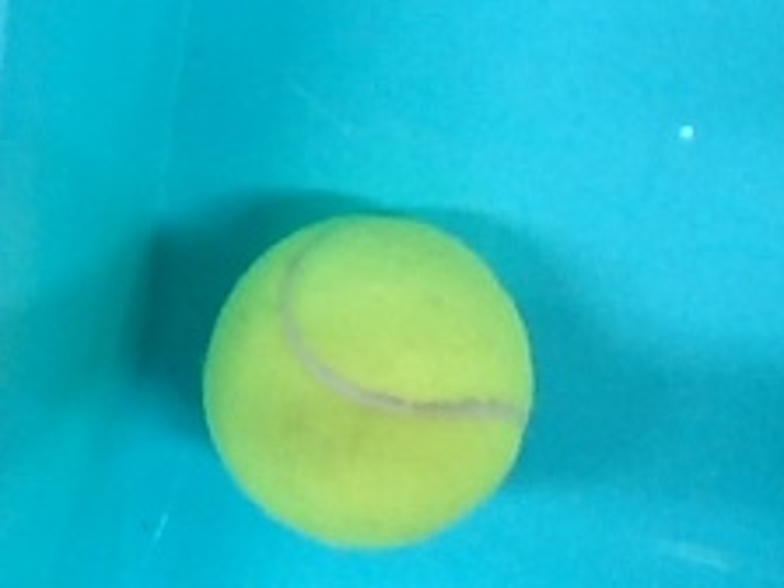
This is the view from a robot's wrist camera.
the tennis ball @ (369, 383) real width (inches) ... 2.5
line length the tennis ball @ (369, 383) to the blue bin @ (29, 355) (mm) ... 61
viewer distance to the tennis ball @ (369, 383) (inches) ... 9.8
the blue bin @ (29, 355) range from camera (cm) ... 23.4
